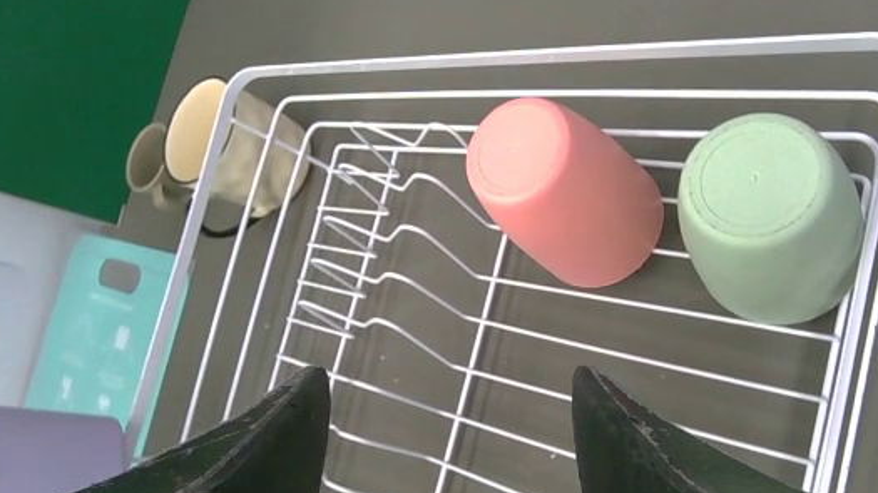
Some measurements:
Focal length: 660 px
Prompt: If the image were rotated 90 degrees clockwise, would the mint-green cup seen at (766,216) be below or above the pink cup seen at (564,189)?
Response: below

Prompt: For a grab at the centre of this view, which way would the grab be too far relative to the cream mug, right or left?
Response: right

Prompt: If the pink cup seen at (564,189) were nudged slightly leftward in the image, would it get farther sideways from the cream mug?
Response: no

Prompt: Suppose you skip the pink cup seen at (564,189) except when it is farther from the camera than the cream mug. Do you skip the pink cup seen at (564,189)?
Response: yes

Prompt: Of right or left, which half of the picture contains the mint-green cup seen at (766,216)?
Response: right

